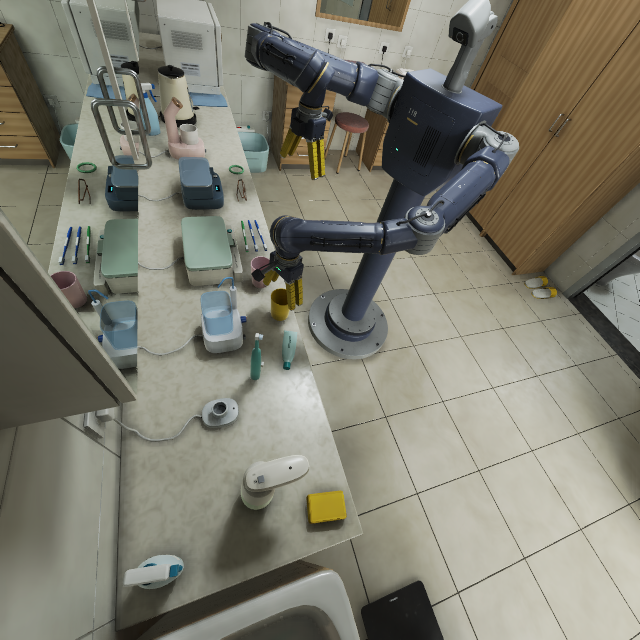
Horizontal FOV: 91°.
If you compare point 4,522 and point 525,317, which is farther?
point 525,317

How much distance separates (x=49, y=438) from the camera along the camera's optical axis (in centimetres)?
47.5

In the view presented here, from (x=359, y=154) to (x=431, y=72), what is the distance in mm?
2608

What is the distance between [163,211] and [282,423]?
976 millimetres

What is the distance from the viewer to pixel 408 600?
1.31 meters

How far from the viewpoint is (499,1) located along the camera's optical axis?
280.0 cm

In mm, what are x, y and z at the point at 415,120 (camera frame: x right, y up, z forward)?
(322, 673, 1060)

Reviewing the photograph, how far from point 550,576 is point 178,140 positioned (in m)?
2.68

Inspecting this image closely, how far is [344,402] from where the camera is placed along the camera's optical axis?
70.65 inches

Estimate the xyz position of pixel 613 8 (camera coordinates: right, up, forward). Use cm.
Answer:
(176.0, 186.8, 188.4)

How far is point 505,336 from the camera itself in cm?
233.1

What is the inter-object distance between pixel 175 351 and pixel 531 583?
6.157 feet

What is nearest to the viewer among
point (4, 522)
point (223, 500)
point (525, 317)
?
point (4, 522)

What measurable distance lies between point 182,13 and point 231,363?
1.95 meters

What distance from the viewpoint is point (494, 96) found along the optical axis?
10.099ft

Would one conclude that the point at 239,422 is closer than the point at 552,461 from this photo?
Yes

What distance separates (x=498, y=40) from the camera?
2.96 metres

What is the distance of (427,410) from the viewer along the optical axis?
6.114 feet

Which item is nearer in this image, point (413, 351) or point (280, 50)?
point (280, 50)

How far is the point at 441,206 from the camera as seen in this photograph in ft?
2.69

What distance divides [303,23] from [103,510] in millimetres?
3369

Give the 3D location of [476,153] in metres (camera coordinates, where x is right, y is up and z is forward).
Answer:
(0.472, 0.503, 0.949)

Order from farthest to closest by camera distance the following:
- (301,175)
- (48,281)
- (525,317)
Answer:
(301,175), (525,317), (48,281)
